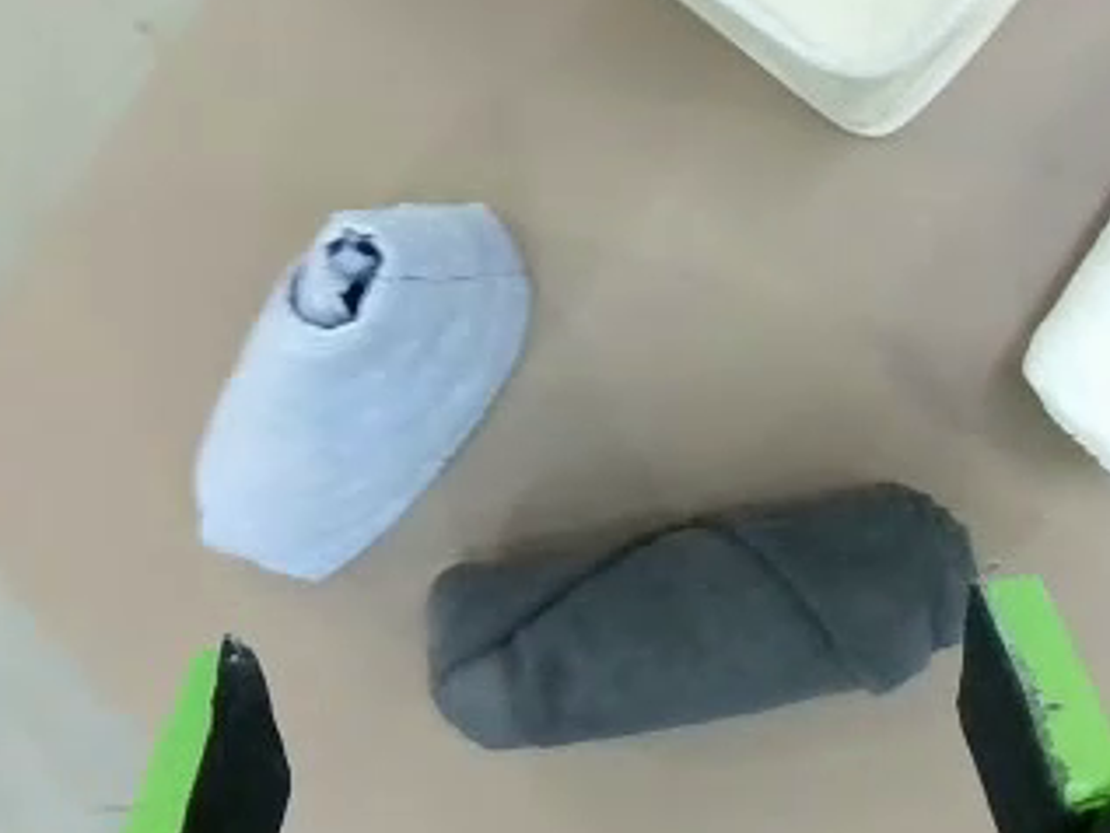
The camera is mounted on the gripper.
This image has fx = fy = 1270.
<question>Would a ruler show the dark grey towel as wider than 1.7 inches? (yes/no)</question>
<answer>yes</answer>
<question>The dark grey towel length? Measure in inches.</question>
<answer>8.1 inches</answer>
